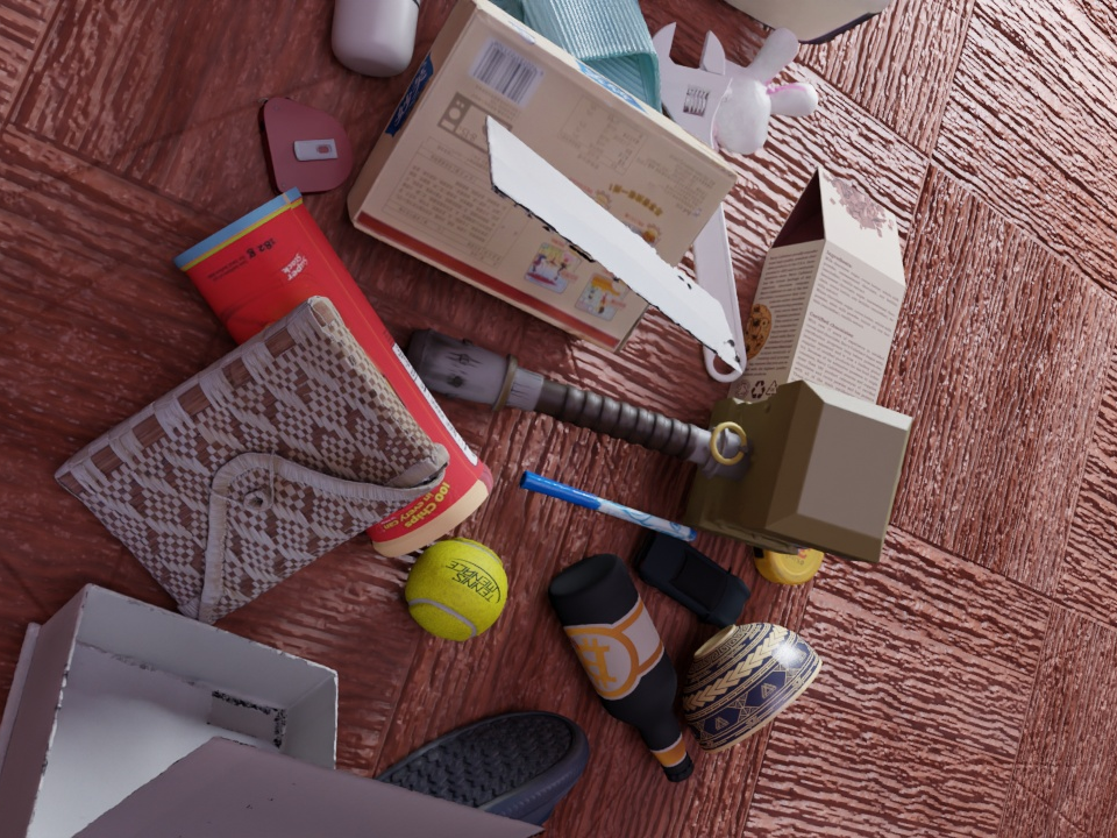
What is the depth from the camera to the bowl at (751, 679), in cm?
81.3
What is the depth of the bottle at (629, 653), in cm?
78.1
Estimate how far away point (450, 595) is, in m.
0.67
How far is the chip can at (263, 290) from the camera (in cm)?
64.4
